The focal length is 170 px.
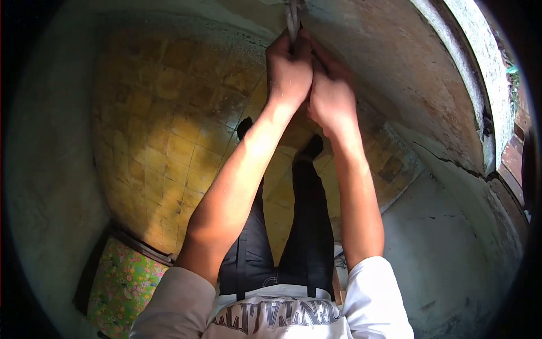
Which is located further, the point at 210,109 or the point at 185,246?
the point at 210,109

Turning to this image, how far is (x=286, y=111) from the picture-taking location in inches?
8.17

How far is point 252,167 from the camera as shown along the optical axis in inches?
8.96

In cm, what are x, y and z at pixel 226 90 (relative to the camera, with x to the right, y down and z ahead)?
(-24.0, -43.1, 84.8)

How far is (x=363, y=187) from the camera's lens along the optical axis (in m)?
0.215

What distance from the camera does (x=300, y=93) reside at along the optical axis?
0.197m

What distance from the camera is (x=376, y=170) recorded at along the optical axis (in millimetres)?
1091

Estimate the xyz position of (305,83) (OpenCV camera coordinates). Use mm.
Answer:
(42, -107, 191)

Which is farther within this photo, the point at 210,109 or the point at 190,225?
the point at 210,109

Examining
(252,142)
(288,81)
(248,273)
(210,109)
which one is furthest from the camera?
(210,109)

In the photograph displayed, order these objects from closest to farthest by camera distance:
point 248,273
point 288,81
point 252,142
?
point 288,81 → point 252,142 → point 248,273

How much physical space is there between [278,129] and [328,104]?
71 mm

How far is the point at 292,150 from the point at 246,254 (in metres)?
0.751

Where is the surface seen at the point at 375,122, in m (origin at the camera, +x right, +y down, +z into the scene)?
(0.641, -0.294, 0.894)

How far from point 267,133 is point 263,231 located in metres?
0.459

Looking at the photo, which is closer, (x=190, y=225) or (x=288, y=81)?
(x=288, y=81)

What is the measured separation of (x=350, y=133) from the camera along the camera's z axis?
19.0 centimetres

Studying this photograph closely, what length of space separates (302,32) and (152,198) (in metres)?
1.658

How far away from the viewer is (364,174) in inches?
8.14

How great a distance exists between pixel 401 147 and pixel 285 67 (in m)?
1.212

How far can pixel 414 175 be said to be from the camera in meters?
1.104

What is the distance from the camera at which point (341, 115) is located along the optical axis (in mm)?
184

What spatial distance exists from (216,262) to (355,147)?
25.9 cm
